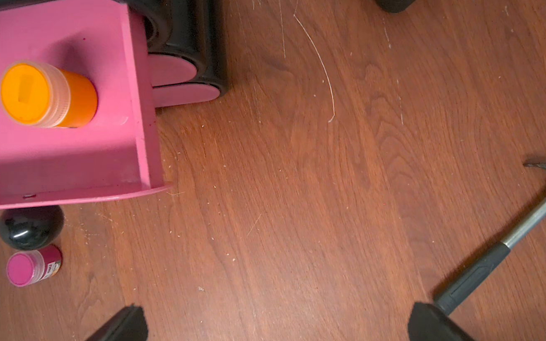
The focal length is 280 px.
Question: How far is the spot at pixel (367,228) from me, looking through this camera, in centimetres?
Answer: 27.5

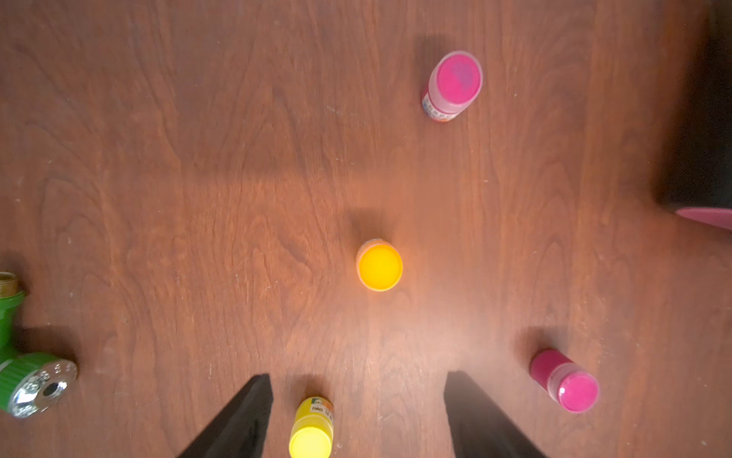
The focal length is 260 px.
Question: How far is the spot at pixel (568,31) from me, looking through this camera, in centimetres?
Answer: 20.5

